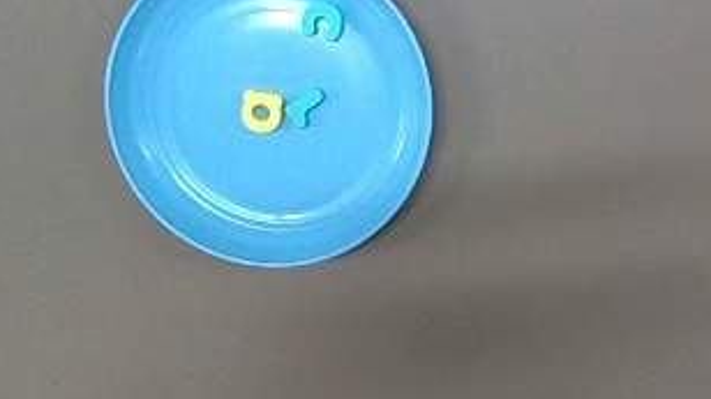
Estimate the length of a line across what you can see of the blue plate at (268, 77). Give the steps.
True size ~ 19.7 cm
Opposite edges: (107, 103), (430, 103)
Size in the image = 430 - 107 = 323 px
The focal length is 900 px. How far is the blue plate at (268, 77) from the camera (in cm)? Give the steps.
Distance = focal length * true size / size in the image = 900 * 19.7 / 323 = 54.9 cm
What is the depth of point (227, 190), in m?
0.561
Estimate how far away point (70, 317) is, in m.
0.588
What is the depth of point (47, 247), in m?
0.580
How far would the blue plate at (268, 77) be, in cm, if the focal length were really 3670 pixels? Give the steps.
Distance = focal length * true size / size in the image = 3670 * 19.7 / 323 = 223.8 cm
